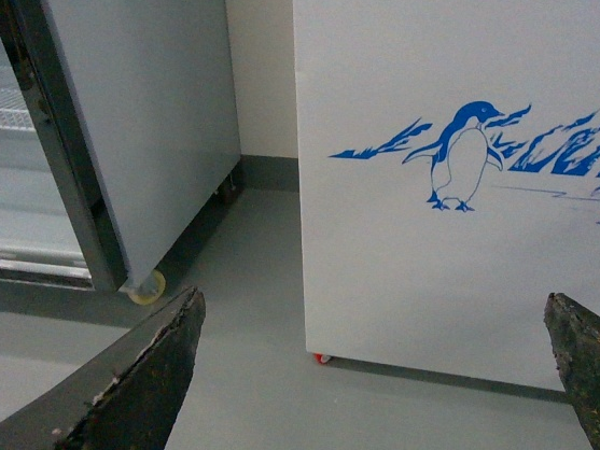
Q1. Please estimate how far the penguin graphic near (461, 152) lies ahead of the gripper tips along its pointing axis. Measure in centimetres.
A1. 32.2 centimeters

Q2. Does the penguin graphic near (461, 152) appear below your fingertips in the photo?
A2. no

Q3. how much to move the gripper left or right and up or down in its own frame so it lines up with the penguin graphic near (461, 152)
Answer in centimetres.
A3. 11.6 centimeters to the right; 8.9 centimeters down

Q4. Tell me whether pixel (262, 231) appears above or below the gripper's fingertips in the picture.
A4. above

